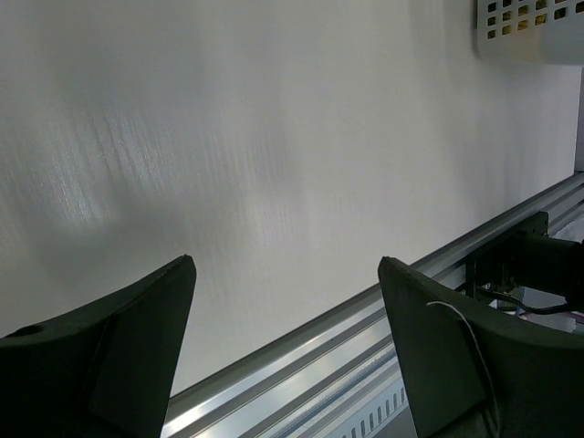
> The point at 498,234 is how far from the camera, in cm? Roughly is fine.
41 centimeters
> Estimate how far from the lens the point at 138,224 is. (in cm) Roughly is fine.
17 centimeters
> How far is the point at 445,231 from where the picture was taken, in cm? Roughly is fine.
34 centimeters
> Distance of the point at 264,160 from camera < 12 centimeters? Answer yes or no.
no
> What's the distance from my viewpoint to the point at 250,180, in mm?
207 millimeters
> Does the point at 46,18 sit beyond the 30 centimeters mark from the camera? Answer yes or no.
no
